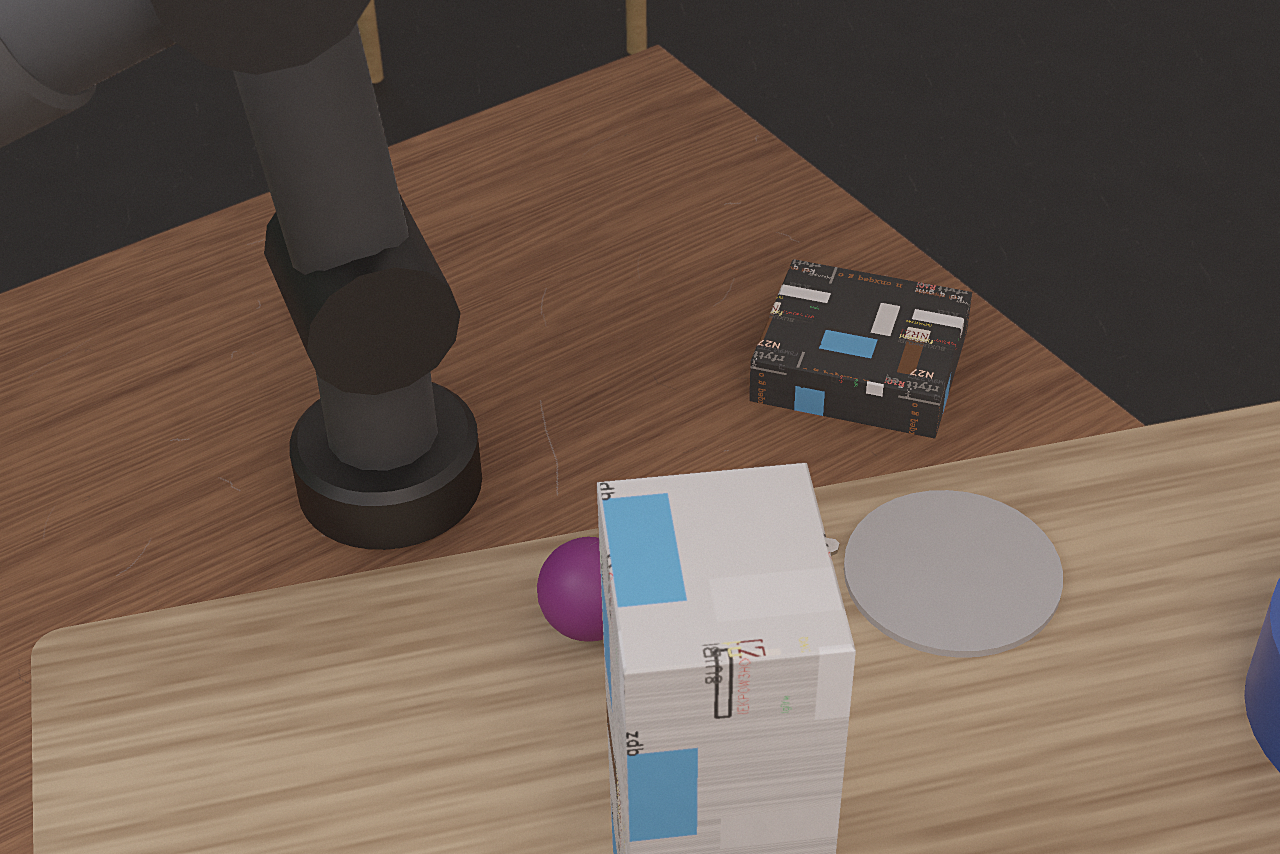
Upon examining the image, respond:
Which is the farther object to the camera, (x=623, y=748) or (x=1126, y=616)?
(x=1126, y=616)

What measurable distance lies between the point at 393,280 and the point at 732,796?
10.39 inches

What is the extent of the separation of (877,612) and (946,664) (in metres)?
0.036

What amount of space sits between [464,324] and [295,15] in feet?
1.404

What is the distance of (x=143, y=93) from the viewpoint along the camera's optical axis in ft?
8.782

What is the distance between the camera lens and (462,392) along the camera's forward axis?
897 millimetres

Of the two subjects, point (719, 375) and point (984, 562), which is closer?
point (984, 562)

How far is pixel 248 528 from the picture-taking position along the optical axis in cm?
83.5

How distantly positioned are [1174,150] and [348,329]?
2011mm

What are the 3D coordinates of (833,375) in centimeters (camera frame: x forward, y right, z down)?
(86.2, 8.8, -2.3)

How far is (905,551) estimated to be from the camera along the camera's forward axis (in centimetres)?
81.3

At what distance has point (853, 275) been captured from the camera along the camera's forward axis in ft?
2.998

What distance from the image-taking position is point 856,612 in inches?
31.24

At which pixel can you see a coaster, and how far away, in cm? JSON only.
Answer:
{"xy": [953, 573], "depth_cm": 80.3}

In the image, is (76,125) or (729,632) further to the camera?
(76,125)

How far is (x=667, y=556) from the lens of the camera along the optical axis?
1.817ft

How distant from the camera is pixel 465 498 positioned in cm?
82.7

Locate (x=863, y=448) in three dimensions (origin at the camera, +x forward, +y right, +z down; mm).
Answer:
(865, 102, 10)
